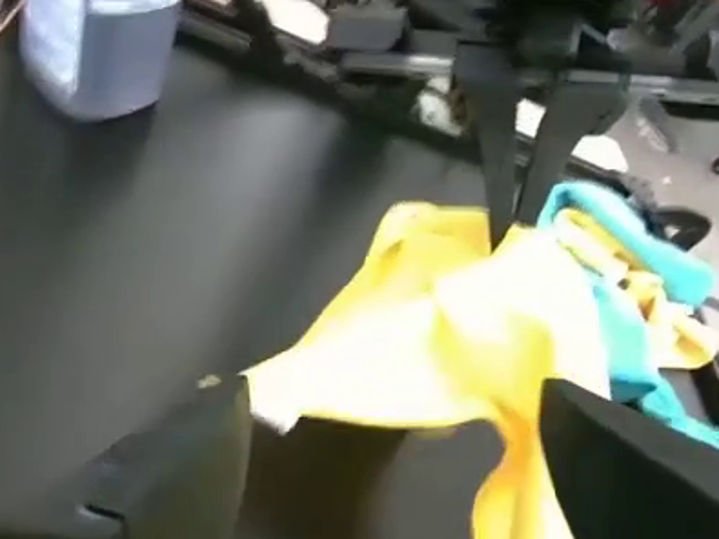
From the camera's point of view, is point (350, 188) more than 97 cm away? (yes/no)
no
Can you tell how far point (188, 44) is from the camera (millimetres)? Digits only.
565
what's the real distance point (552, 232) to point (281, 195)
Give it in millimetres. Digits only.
258
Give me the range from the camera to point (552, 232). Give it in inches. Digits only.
22.2
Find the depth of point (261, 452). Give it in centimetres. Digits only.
35.0
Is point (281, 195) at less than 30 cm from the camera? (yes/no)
no
